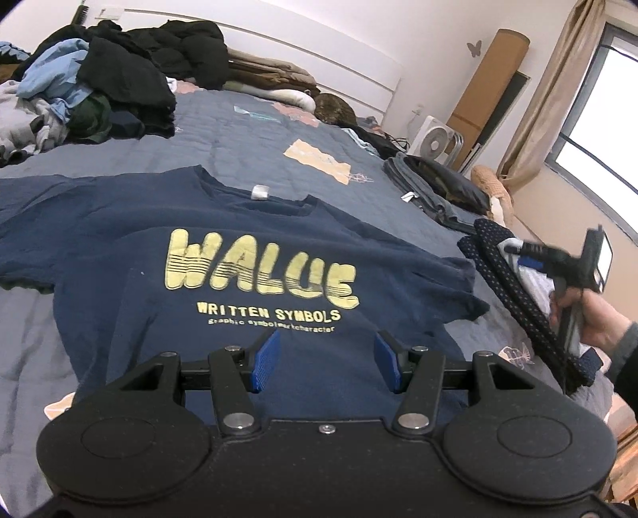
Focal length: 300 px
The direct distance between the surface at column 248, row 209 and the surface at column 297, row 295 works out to 0.17 m.
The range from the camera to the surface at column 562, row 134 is 1.32 m.
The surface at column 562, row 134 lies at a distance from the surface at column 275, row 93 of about 1.75 m.
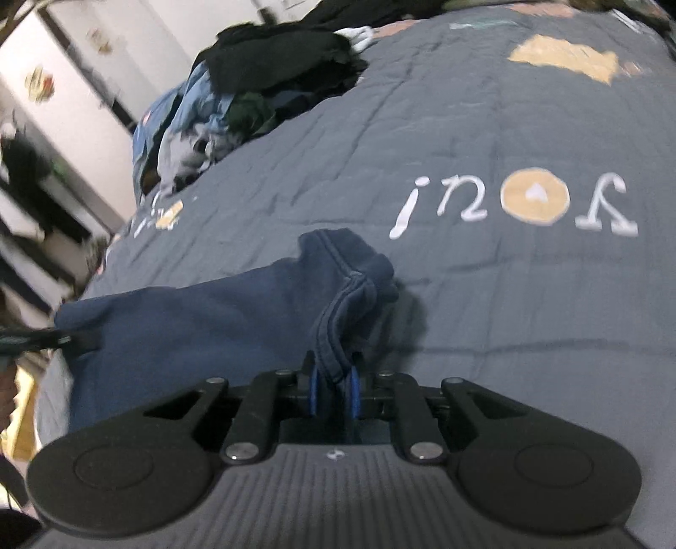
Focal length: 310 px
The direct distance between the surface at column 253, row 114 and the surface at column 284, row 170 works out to 0.24 m.
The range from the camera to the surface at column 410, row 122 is 0.33 m.
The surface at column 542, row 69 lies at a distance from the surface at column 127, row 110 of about 2.00 m.
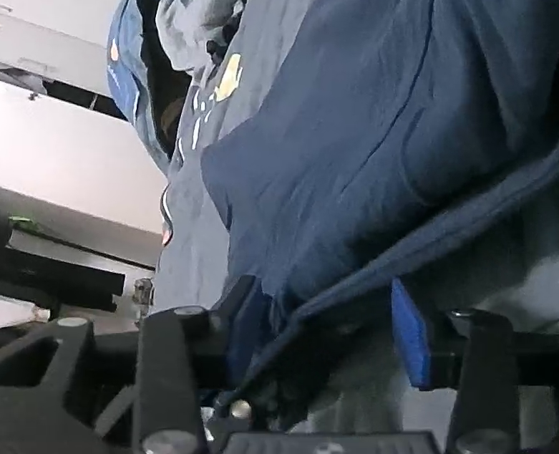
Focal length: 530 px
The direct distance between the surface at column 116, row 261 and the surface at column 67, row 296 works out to 0.32 m.
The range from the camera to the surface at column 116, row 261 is 2.29 m.
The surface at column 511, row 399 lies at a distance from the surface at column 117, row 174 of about 2.06 m.
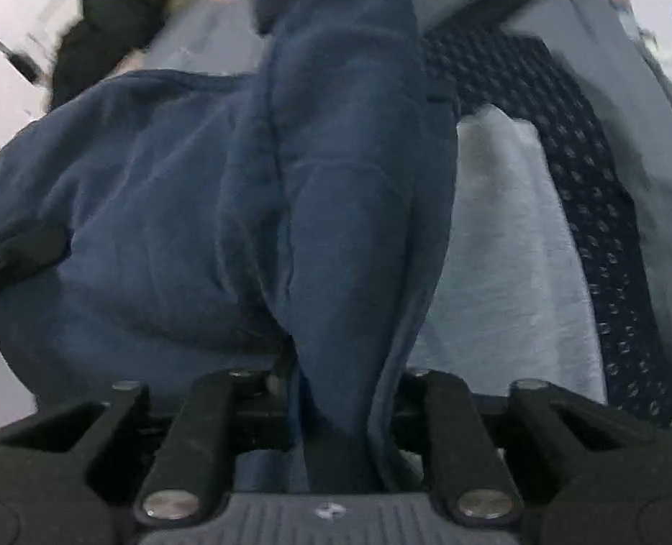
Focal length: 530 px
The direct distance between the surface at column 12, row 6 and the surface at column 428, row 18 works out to 2.07 m.
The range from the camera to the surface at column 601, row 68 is 0.32 m.
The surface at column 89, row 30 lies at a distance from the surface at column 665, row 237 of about 1.65 m.
